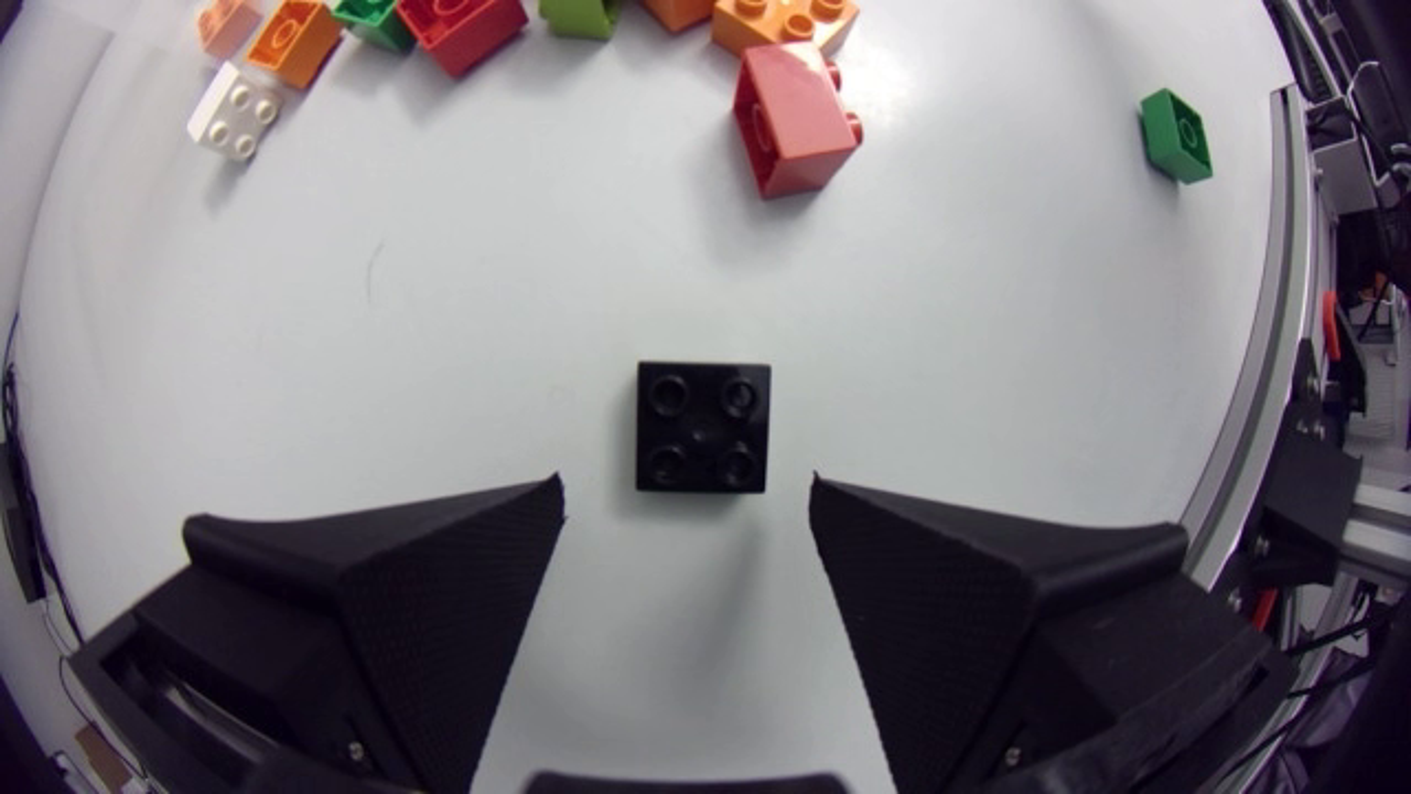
| the lone black brick_width | 0.031 m |
| the lone black brick depth estimate | 0.117 m |
